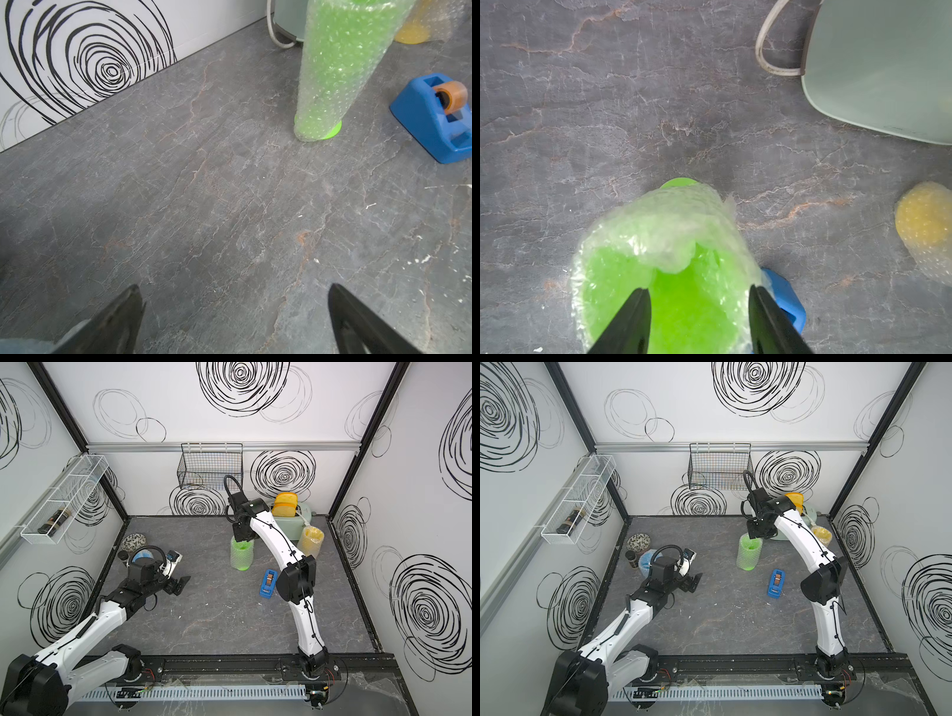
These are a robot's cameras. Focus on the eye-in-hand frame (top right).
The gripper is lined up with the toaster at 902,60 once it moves 14.1 centimetres right and 8.4 centimetres up.
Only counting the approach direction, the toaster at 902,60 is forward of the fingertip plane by 10.9 centimetres.
